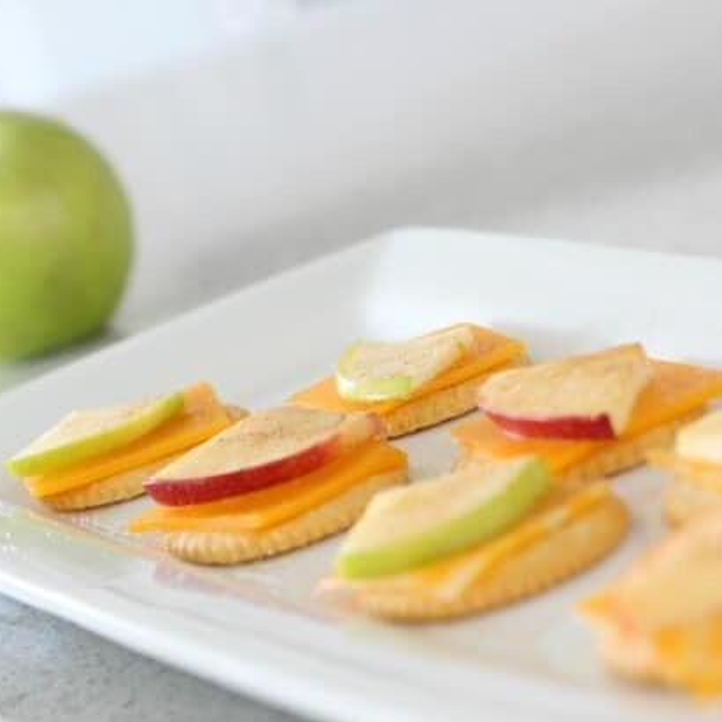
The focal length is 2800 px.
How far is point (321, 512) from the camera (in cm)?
50.7
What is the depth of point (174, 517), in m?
0.521
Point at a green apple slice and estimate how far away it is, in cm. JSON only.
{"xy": [440, 517], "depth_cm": 45.9}
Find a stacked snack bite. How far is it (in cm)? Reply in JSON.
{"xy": [474, 540], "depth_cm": 45.6}
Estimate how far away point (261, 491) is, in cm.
51.6
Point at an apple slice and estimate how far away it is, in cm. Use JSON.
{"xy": [261, 454], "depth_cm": 51.7}
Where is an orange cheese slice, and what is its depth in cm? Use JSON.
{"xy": [276, 496], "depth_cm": 51.1}
